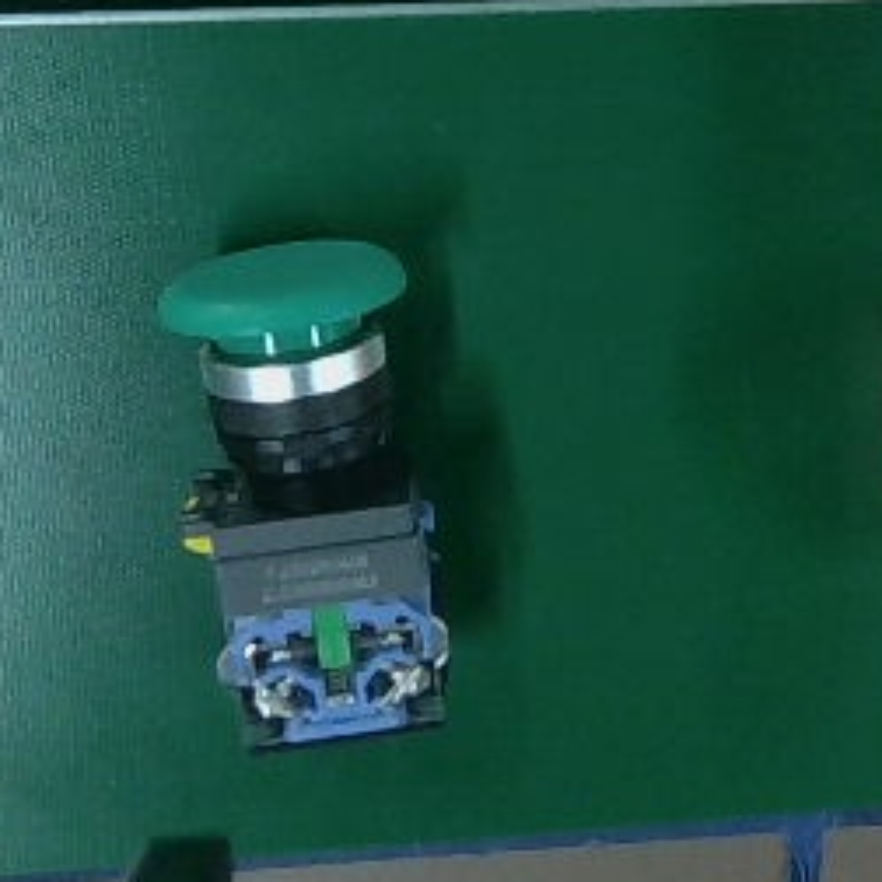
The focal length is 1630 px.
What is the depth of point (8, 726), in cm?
28.4
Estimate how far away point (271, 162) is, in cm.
26.8
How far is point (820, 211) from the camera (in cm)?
27.9
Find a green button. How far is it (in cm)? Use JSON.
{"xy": [299, 295], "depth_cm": 25.5}
